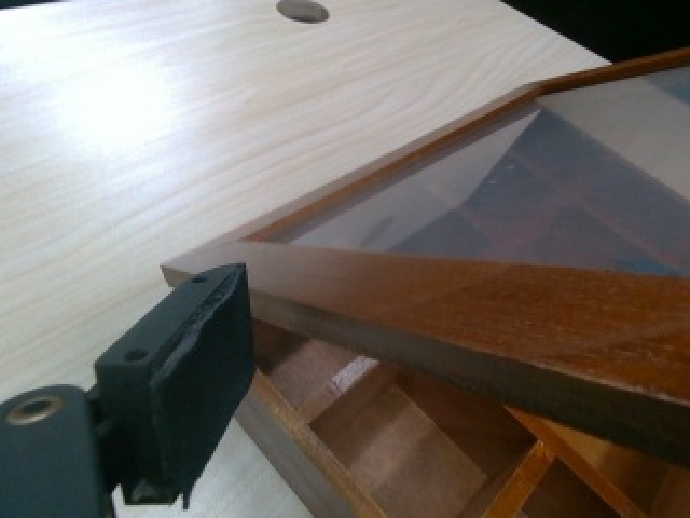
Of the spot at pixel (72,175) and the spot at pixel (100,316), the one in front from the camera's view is the spot at pixel (100,316).
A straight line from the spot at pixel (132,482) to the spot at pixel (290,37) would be 0.41 m long.
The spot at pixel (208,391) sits 0.08 m from the camera.
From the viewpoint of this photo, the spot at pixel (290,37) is 0.41 m away.
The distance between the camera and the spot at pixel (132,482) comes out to 0.07 m.
